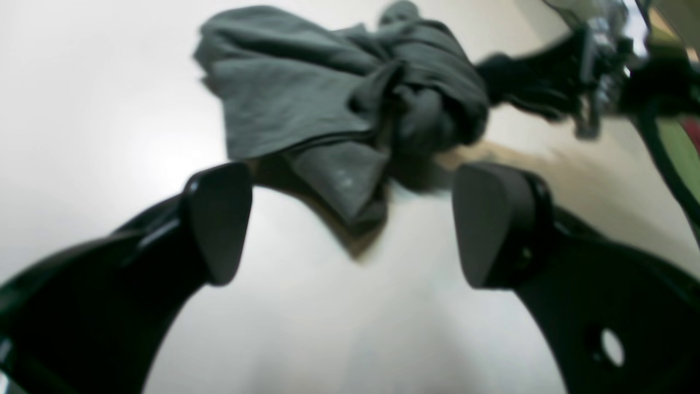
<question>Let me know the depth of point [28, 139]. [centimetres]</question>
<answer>18.9</answer>
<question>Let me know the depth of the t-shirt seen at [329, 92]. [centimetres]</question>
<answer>23.7</answer>
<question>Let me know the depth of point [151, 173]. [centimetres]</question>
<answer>20.3</answer>
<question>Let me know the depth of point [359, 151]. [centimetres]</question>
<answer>22.0</answer>
